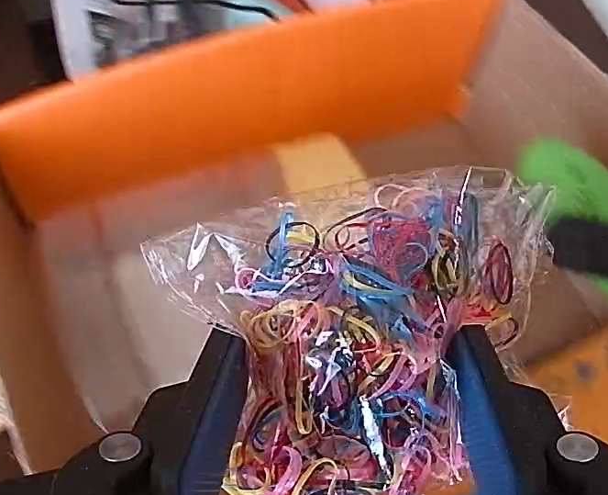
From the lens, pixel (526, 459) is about 3 inches away.
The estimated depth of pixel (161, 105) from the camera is 8 inches.
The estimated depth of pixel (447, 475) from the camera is 5 inches.
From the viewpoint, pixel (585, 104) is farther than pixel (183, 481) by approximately 6 inches.
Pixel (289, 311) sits 5 inches from the camera.
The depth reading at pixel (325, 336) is 5 inches.
